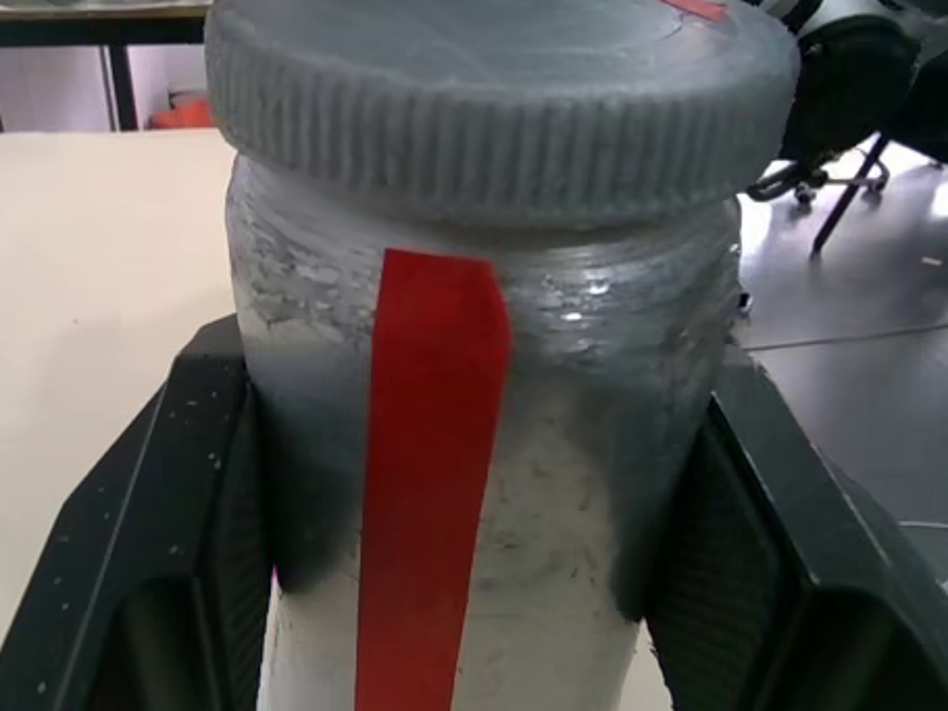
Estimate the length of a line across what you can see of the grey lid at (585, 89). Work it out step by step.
Actual size ≈ 4.4 cm
Edge pixels: (209, 89), (792, 89)
Apparent size = 792 − 209 = 583 px
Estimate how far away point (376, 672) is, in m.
0.075
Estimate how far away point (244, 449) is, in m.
0.070
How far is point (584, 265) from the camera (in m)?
0.058
